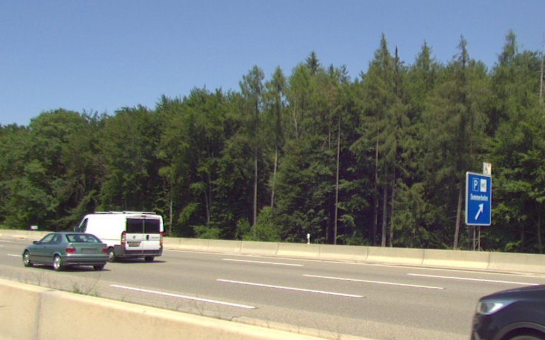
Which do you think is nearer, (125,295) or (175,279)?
(125,295)

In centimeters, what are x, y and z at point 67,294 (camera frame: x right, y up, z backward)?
(-490, -295, -1459)

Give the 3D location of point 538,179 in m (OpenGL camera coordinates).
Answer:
(21.96, -0.68, -45.71)

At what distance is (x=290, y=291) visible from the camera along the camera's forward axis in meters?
15.7

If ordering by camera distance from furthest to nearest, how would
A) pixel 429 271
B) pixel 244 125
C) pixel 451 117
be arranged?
pixel 244 125 > pixel 451 117 > pixel 429 271

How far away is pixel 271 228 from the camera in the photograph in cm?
7047

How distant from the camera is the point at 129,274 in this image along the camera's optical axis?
20.3 m

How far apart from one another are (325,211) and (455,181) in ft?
83.2

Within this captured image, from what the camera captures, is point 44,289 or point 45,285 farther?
point 45,285

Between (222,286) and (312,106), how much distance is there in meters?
56.8

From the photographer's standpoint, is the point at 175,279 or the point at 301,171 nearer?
the point at 175,279

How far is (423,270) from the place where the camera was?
2593 centimetres

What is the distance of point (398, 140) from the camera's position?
216 feet

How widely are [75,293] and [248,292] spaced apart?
4.19m

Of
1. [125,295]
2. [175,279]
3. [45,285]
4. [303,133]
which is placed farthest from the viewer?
[303,133]

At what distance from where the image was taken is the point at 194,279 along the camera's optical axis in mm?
19269

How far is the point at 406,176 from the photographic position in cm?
6657

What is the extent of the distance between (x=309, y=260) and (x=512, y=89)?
2854 centimetres

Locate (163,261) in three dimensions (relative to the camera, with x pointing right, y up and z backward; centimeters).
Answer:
(-452, -374, -2492)

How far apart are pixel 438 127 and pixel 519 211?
1360 cm

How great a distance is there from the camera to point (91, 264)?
63.8 ft

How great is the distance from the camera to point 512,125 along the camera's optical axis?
48837 mm

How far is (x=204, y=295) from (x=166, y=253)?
36.0 ft
